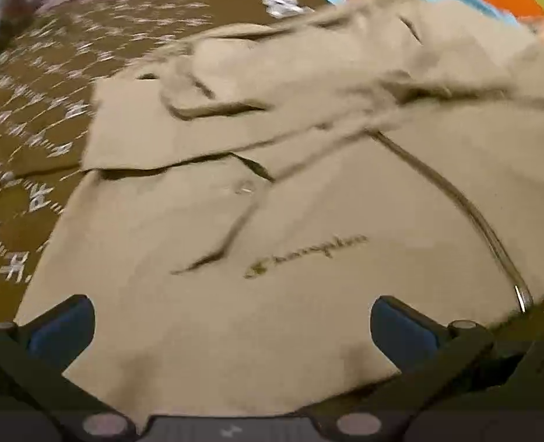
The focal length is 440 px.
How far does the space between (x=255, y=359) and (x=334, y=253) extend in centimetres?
8.4

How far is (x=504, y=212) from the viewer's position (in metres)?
0.26

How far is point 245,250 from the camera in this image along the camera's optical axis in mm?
292

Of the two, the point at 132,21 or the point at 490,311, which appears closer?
the point at 490,311

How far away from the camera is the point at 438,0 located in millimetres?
585

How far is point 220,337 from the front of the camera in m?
0.24

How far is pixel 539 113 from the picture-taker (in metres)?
0.32

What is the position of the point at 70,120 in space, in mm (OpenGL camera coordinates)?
(-270, 134, -528)

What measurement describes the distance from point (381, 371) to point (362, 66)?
1.012 feet

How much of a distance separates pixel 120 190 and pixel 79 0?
3.035 ft

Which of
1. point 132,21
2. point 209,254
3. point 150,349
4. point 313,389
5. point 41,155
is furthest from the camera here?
point 132,21

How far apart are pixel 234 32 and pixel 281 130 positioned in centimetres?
18.3

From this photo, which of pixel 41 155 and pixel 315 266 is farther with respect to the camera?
pixel 41 155

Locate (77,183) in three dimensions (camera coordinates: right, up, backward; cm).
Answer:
(-19.9, 3.7, -41.1)

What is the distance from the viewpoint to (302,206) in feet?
1.02

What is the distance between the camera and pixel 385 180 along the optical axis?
1.016 feet

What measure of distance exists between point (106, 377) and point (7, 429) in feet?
0.65

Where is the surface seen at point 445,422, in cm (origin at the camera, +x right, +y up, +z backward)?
(2.8, -3.2, -6.0)

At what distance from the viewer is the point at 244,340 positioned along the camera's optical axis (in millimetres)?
240

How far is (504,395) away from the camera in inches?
2.55

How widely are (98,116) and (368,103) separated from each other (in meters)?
0.31

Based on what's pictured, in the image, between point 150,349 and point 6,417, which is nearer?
point 6,417

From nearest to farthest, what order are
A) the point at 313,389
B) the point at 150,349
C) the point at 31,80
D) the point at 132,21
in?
the point at 313,389 → the point at 150,349 → the point at 31,80 → the point at 132,21
